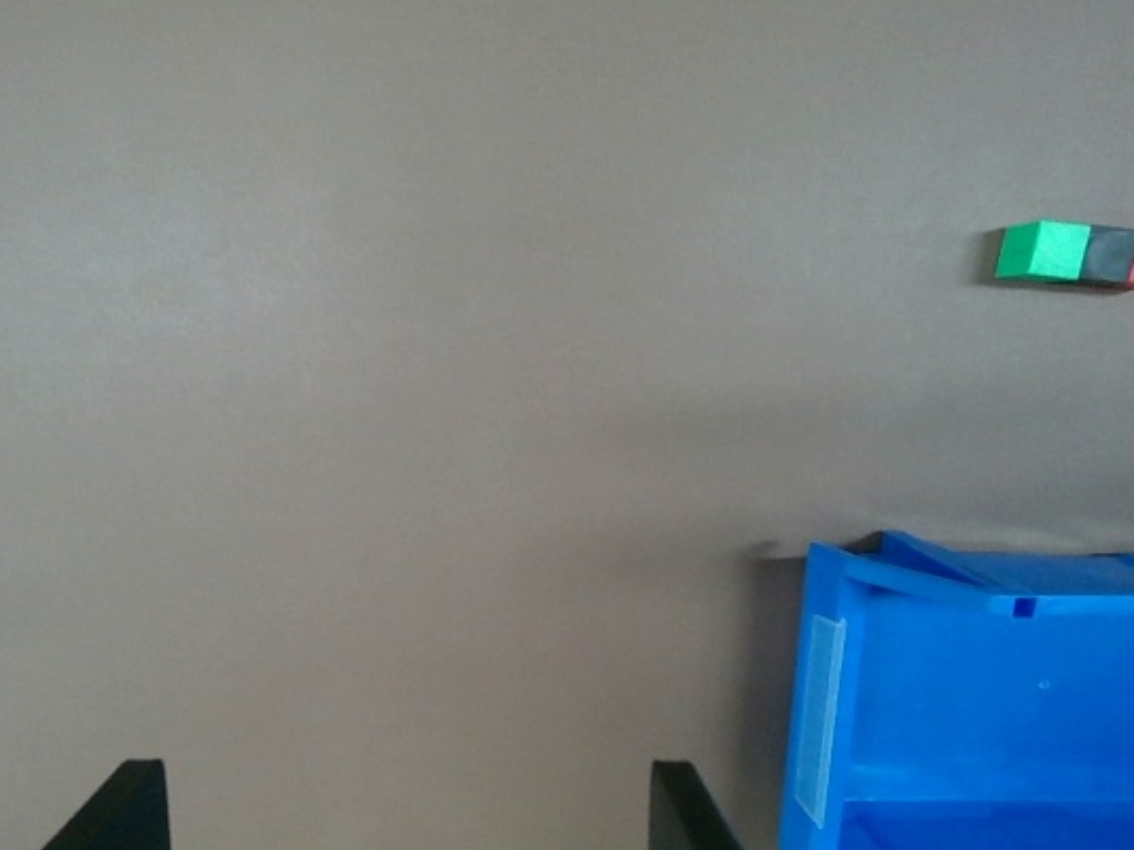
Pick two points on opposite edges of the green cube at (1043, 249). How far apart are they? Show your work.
Actual span ~ 3.8 cm
Edge pixels: (1042, 280), (1045, 221)
Span in the image = sqrt((1045 - 1042)**2 + (280 - 221)**2) = 59 px
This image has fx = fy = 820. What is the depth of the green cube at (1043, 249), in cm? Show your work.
Distance from the camera = focal length * actual span / span in the image = 820 * 3.8 / 59 = 52.8 cm
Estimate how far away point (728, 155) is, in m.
0.556
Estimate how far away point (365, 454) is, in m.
0.593
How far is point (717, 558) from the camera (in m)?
0.604
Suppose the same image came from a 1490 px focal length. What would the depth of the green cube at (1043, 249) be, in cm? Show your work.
Distance from the camera = focal length * actual span / span in the image = 1490 * 3.8 / 59 = 96.0 cm
